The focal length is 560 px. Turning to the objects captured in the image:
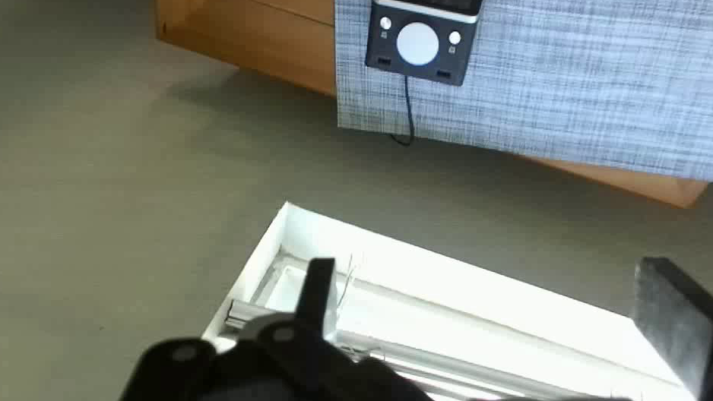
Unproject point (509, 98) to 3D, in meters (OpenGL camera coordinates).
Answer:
(0.166, 0.111, -0.596)

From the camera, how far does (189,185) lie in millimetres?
615

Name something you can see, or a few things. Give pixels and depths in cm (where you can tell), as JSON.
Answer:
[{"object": "window", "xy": [455, 301]}, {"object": "black gadget", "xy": [425, 27], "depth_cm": 50.9}, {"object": "grey mat", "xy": [591, 66], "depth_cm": 55.3}, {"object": "cord", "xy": [409, 109]}]

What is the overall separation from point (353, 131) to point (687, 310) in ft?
2.063

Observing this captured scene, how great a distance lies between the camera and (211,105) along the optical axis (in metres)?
0.724

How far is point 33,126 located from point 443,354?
20.53 inches

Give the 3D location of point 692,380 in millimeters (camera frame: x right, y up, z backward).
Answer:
(79, -42, -128)

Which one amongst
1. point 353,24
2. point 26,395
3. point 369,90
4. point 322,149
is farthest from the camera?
point 322,149

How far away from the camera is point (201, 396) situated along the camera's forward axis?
100mm

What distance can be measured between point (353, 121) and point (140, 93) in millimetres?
277

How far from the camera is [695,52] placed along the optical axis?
0.518 m

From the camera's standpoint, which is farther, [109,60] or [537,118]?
[109,60]

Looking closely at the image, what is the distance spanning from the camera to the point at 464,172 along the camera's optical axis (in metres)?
0.727

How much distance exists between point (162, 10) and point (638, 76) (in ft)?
1.699

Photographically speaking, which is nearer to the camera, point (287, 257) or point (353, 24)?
point (353, 24)

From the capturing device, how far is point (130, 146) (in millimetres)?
644

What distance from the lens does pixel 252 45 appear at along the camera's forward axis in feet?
2.122

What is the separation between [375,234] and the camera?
615 millimetres
